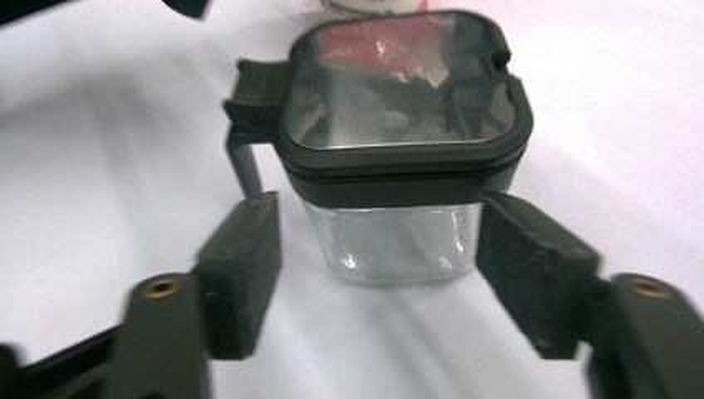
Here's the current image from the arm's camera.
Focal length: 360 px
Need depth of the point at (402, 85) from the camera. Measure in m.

0.117 m

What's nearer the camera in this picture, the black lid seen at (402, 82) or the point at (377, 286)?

the black lid seen at (402, 82)

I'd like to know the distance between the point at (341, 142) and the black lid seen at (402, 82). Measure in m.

0.032 m

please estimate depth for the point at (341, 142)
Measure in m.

0.106 m

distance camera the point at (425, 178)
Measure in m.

0.105 m

